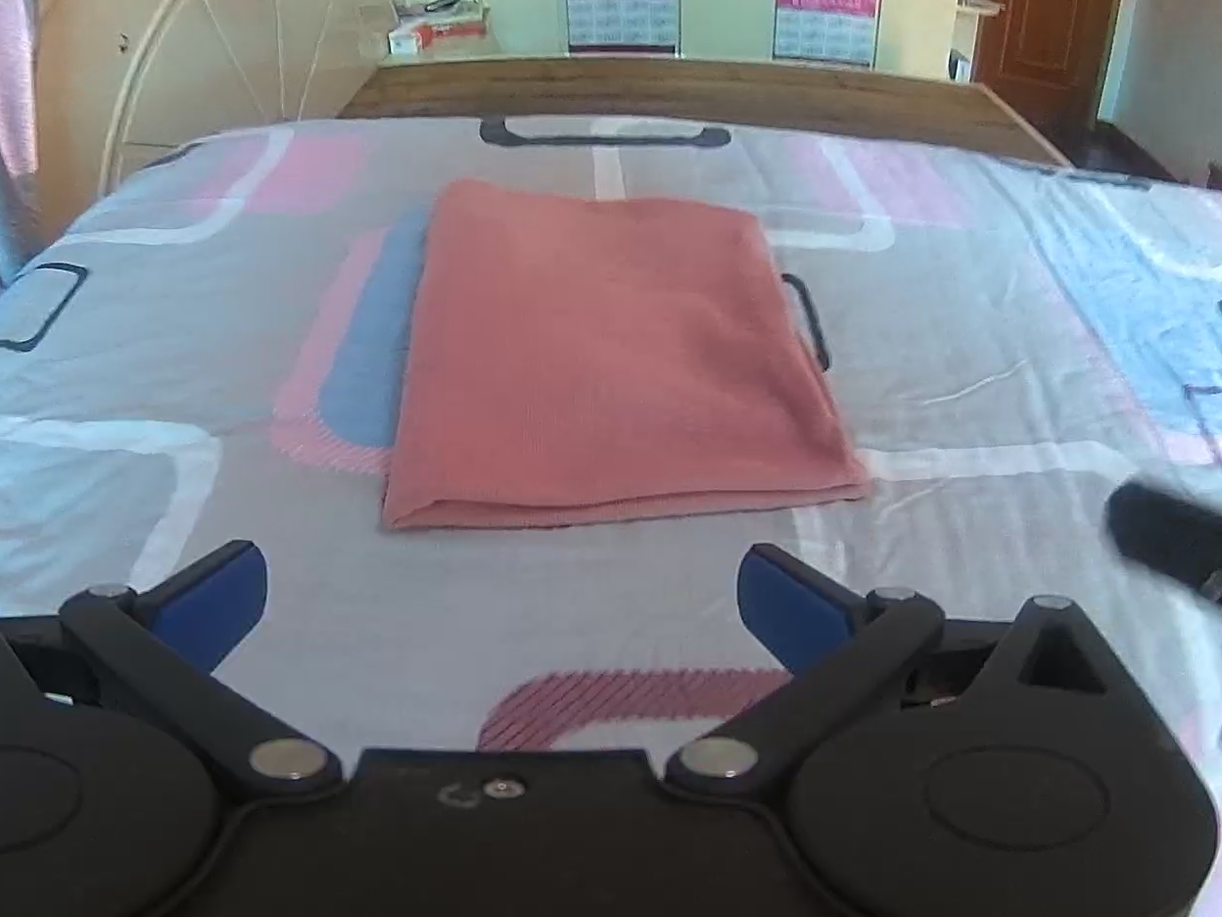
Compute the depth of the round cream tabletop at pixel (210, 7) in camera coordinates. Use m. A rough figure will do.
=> Approx. 1.16 meters.
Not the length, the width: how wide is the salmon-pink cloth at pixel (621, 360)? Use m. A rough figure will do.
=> Approx. 0.24 meters.
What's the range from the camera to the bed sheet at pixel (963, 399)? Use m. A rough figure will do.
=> Approx. 0.42 meters.
